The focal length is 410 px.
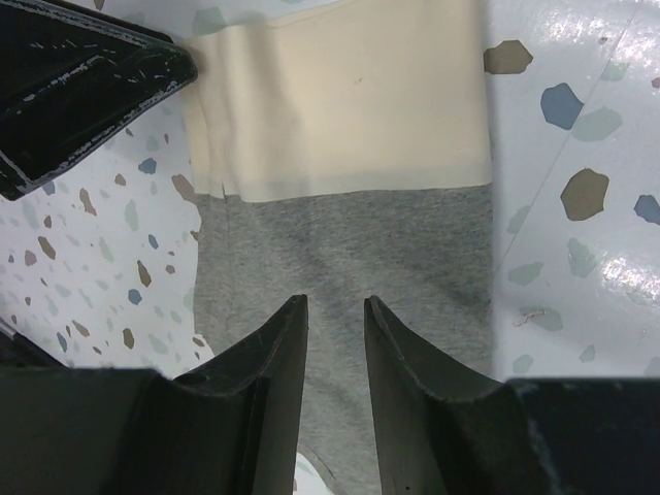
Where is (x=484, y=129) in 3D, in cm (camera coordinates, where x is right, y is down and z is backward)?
(5.4, -4.7, -15.1)

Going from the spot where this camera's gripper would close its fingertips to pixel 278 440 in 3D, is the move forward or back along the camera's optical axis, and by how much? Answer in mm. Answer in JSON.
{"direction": "back", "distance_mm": 69}

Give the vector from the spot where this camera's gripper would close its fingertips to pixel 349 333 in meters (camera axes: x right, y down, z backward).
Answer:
(0.007, 0.023, -0.059)

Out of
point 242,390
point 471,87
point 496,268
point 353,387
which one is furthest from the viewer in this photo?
point 353,387

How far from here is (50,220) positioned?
30.3 cm

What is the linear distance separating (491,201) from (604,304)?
5.9 cm

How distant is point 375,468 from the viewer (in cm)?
24.2

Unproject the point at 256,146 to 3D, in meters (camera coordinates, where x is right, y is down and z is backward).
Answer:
(-0.037, -0.048, -0.183)

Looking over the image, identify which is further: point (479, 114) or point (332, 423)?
point (332, 423)

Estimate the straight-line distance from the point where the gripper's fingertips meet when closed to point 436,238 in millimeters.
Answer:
52

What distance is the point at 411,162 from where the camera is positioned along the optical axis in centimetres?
16.7

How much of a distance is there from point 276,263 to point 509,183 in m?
0.118

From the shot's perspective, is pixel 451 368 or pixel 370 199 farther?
pixel 370 199

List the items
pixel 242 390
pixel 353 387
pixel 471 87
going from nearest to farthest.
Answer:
1. pixel 242 390
2. pixel 471 87
3. pixel 353 387

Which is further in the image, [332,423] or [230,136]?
[332,423]

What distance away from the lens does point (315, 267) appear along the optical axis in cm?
20.4

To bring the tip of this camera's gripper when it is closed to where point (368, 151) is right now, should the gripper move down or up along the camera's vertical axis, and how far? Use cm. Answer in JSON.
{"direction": "up", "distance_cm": 6.2}

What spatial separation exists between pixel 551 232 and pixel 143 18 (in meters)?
0.214

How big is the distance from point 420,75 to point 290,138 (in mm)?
64

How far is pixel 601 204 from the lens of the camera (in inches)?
5.63

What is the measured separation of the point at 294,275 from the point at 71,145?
0.362 ft

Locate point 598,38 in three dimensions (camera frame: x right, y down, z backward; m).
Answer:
(0.083, -0.068, -0.127)

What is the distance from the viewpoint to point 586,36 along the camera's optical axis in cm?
12.8

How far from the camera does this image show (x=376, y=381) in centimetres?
10.6

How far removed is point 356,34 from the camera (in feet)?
0.520

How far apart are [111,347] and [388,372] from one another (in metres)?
0.317

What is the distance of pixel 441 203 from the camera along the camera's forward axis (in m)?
0.163
